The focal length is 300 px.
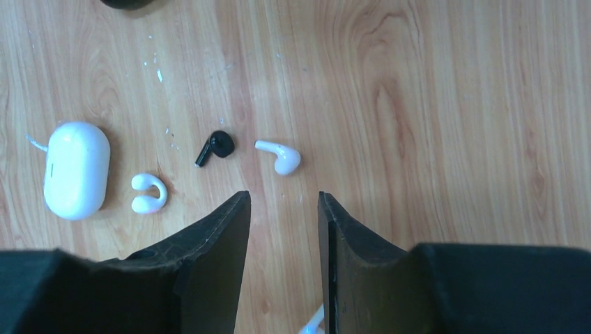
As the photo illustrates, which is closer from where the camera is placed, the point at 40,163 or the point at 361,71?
the point at 361,71

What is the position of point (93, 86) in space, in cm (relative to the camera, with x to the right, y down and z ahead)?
(-14.2, -5.6, 21.2)

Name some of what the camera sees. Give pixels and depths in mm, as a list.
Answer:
- white stemmed earbud (280, 156): 188 mm
- black earbud (216, 146): 194 mm
- white hook-shaped earbud (162, 193): 206 mm

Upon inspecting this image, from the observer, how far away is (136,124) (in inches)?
8.27

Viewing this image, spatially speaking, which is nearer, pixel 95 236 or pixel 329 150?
pixel 329 150

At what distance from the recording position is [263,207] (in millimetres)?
203

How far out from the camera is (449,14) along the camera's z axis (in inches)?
7.04

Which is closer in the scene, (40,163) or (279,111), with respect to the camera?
(279,111)

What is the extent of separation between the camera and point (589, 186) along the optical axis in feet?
0.580

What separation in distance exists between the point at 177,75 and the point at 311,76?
9.2 cm

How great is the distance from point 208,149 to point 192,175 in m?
0.023

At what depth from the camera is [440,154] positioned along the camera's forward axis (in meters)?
0.186

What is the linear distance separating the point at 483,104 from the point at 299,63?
4.56 inches

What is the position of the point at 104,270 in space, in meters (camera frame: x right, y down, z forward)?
(-0.027, 0.015, 0.042)

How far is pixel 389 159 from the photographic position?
0.190m

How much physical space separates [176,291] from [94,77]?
211 millimetres

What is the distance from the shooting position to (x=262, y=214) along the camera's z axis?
204 mm

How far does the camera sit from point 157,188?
21.0cm
